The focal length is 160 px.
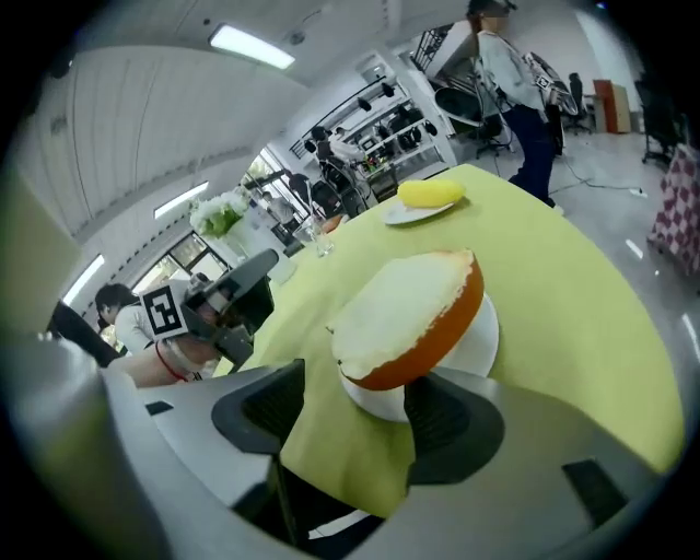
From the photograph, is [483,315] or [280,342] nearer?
[483,315]

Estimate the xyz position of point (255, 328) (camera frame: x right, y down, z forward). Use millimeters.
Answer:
(-161, 78, 244)

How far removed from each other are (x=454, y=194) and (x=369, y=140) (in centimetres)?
320.4

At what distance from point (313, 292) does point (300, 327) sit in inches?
3.47

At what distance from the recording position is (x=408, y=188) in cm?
30.9

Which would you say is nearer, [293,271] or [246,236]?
[246,236]

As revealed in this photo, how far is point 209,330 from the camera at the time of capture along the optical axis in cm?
16.3

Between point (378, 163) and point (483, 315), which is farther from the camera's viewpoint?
point (378, 163)

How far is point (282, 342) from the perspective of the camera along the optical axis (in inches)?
11.32

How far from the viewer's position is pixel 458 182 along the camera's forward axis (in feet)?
0.98

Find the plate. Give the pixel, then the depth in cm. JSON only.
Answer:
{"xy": [483, 342], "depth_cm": 10.2}

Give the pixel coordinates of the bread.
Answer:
[407,316]

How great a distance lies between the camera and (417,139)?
208.3 centimetres

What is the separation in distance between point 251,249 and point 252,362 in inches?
13.27

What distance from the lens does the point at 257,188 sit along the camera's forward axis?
5.31 metres

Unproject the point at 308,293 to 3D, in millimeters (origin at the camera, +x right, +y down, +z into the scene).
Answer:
(-98, 28, 362)

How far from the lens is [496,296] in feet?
0.41

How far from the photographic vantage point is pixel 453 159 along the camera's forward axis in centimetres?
246.6

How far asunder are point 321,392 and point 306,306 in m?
0.19
